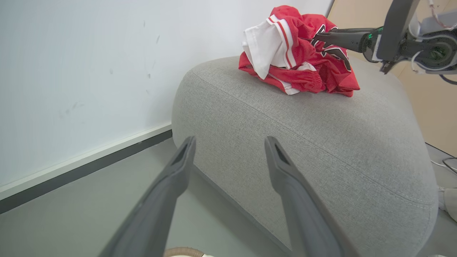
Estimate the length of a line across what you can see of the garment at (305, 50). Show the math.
True size ≈ 19.1 cm
Opposite edges: (243, 48), (346, 52)
Size in pixels = √((346 - 243)² + (52 - 48)²) = 103 px
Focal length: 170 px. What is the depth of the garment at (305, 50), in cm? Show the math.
Distance from the camera = focal length × true size / size in pixels = 170 × 19.1 / 103 = 31.5 cm
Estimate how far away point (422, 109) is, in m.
1.003
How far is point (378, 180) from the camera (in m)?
0.241
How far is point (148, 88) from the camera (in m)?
0.490
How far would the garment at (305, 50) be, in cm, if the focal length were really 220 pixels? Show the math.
Distance from the camera = focal length × true size / size in pixels = 220 × 19.1 / 103 = 40.8 cm
